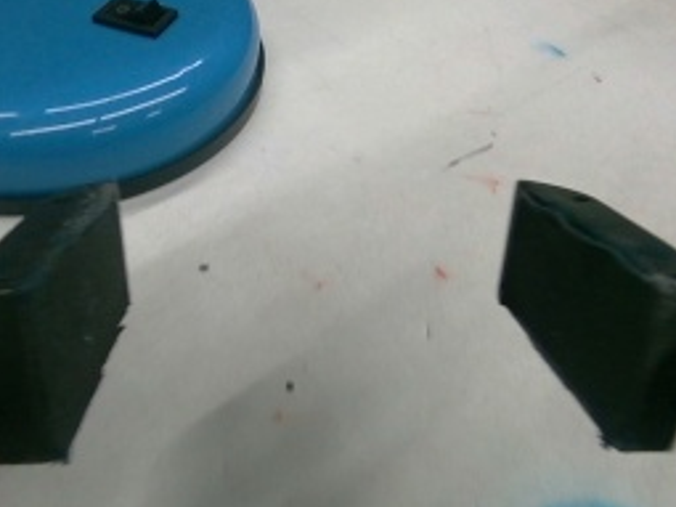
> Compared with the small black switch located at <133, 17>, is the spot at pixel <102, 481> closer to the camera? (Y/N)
Y.
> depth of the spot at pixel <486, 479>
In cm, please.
12.5 centimeters.
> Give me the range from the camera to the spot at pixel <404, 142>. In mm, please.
192 millimeters.
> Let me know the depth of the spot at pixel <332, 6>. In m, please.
0.240 meters.
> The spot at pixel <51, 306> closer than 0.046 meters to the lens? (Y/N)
N.
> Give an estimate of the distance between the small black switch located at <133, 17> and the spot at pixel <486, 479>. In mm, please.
156 millimeters.
